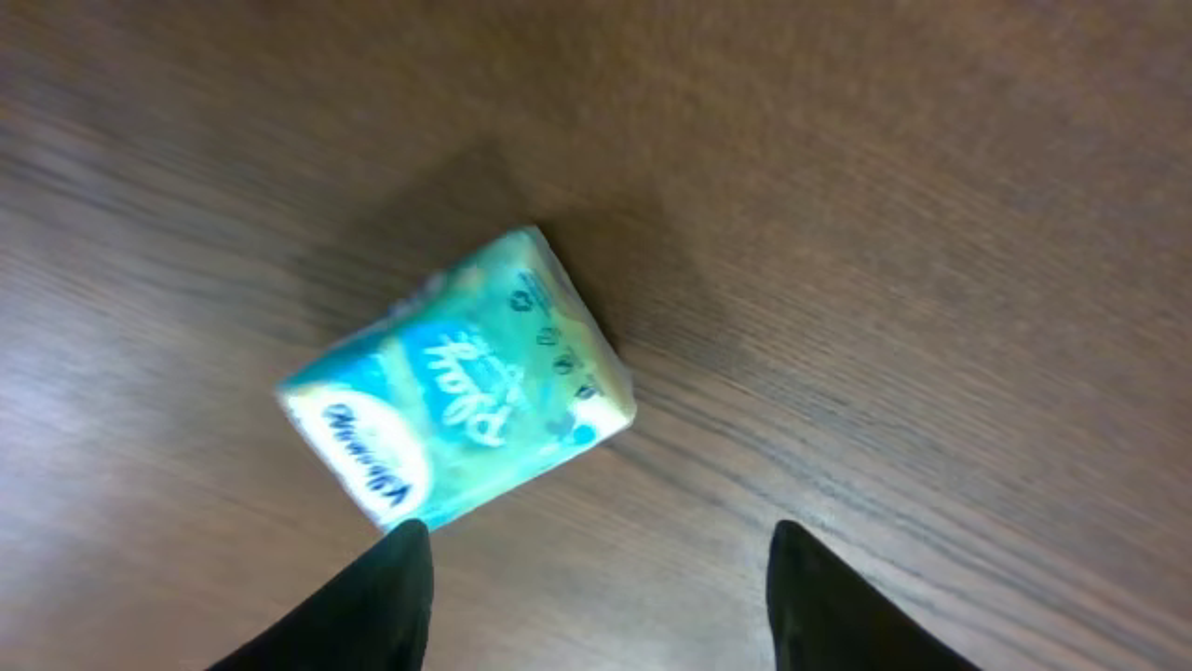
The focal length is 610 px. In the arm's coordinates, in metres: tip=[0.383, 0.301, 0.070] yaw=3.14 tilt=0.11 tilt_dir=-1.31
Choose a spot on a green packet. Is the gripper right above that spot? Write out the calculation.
Green packet: pixel (474, 390)
Where the gripper would land: (596, 424)
Offset right in the image ≈ -0.028 m
Offset up in the image ≈ 0.008 m
Image right, in the arm's axes = (cos(yaw), sin(yaw)) = (cos(3.14), sin(3.14)) = (-1.000, 0.002)
Image up, in the arm's axes = (-sin(yaw), cos(yaw)) = (-0.002, -1.000)
Move = offset right × image right + offset up × image up = -0.028 × (-1.000, 0.002) + 0.008 × (-0.002, -1.000) = (0.028, -0.008) m
Target = tip + move = (0.383, 0.301) + (0.028, -0.008) = (0.411, 0.293) m
Length of the move = √(0.028² + (-0.008)²) = 0.029 m
Lined up (within 0.02 m)? 0.029 ≥ 0.02, so no
